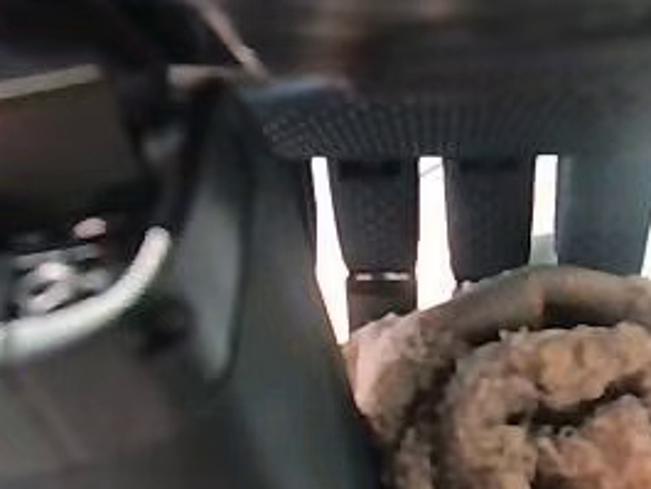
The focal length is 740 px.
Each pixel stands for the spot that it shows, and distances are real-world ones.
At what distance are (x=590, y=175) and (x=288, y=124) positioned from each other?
4.4 centimetres

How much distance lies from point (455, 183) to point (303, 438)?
5.1cm

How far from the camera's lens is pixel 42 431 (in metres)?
0.058

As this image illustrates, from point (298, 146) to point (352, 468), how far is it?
0.115ft

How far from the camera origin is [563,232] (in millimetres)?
106

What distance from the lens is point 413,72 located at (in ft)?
0.202

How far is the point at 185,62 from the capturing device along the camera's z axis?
65 millimetres

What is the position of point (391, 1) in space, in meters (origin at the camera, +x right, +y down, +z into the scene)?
(0.005, -0.016, 0.054)

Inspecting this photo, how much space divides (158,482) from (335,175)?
5.9 centimetres

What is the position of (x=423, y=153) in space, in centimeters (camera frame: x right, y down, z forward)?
(1.1, -1.0, 8.3)

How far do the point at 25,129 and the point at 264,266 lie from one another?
0.020 meters

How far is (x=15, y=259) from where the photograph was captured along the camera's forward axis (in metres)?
0.065

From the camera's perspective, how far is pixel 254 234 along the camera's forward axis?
0.216 ft

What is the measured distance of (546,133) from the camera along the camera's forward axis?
0.246 ft

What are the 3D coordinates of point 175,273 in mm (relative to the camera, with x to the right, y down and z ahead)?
(-11, 2, 57)

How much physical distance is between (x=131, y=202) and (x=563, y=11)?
0.036 m

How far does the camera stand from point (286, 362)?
67 millimetres

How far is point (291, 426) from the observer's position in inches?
2.66
